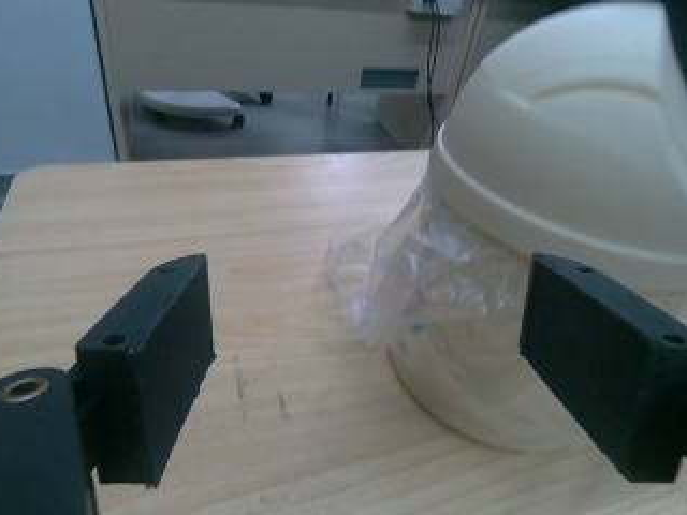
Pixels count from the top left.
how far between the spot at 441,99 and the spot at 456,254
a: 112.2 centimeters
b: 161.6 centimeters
b
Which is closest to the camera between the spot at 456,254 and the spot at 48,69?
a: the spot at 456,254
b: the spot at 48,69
a
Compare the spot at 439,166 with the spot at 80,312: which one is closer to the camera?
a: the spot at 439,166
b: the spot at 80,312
a
